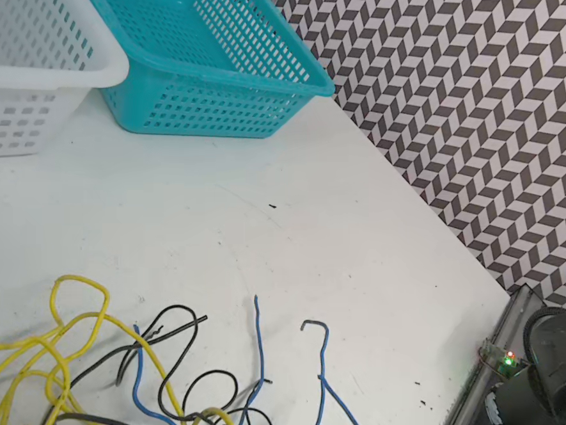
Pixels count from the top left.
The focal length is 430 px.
distance from camera to the spot at (557, 387) (metres) ... 0.33
more distant of the spot at (0, 406) / the spot at (407, 257) ... spot at (407, 257)
the spot at (373, 103) depth (from camera) (metres) ... 0.79
front-most of the spot at (154, 296), the spot at (69, 347) ... spot at (69, 347)
the spot at (55, 321) camera depth (metres) ... 0.32
